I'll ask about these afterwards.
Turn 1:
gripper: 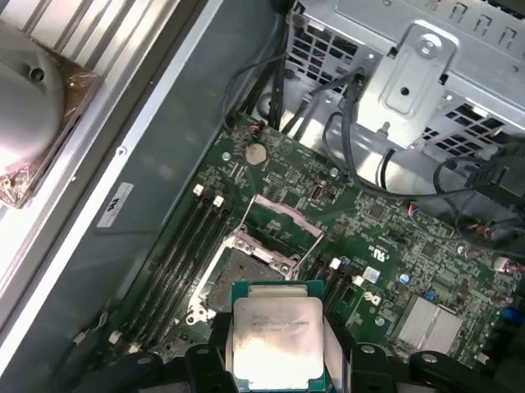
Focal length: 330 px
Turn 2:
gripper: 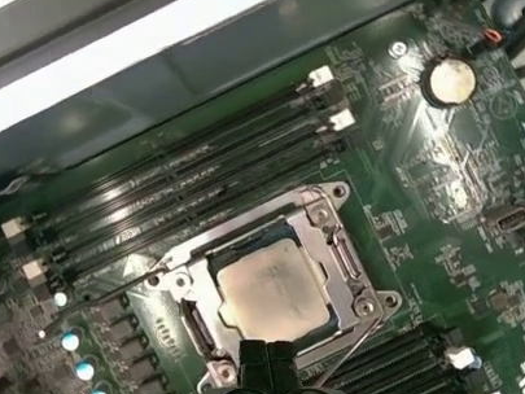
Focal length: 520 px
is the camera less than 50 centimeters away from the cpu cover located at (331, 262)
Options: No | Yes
Yes
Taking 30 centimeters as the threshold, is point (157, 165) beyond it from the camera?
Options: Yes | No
No
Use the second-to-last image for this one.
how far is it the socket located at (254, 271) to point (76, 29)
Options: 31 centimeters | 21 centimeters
31 centimeters
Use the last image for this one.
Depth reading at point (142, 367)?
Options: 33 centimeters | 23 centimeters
23 centimeters
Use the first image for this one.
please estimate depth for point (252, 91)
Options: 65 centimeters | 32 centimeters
32 centimeters
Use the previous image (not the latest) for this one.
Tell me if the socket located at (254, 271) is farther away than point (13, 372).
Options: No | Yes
Yes
